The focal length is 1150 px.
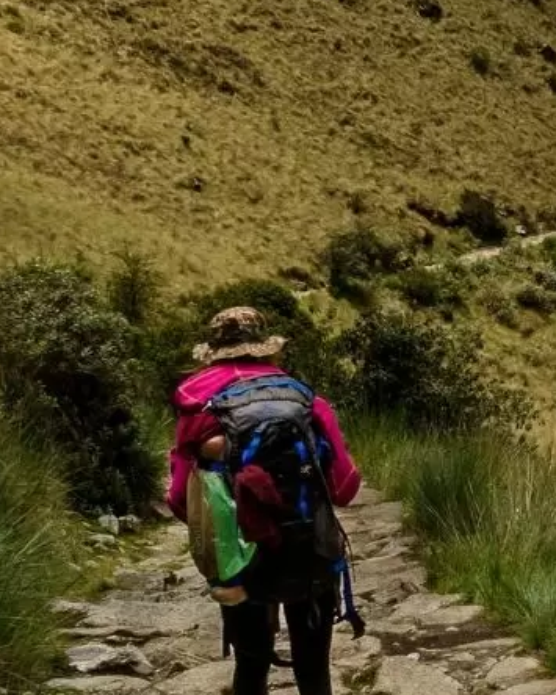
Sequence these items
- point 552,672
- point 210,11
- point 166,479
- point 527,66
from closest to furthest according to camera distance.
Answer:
point 552,672 < point 166,479 < point 210,11 < point 527,66

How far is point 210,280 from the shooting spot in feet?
105

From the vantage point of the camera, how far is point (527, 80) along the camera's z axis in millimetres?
52833

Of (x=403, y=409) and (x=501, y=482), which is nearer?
(x=501, y=482)

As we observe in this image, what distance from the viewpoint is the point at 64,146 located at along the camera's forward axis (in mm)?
34375

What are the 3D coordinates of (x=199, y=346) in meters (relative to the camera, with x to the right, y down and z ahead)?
(-0.32, -0.01, 4.91)

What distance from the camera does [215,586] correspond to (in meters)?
4.34

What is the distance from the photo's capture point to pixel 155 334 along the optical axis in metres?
22.0

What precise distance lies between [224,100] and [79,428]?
33.3m

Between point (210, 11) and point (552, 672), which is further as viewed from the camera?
point (210, 11)

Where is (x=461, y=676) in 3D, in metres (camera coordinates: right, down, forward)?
(0.91, 1.63, 5.72)

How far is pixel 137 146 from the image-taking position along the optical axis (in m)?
36.5

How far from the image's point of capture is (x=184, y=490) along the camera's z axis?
4653 millimetres

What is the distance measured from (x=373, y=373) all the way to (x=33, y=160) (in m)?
20.5

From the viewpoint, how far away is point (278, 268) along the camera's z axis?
35003 mm

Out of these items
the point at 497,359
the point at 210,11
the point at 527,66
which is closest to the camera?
the point at 497,359

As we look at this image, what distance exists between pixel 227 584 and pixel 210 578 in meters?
0.14

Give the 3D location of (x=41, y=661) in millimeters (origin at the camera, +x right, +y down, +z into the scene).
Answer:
(-1102, 1477, 5712)

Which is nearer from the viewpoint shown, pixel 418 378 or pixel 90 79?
pixel 418 378

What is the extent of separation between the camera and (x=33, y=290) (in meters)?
10.6

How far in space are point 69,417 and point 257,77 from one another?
35605 mm

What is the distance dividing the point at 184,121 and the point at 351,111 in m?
8.73

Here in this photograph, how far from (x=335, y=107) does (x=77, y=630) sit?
39.7 m
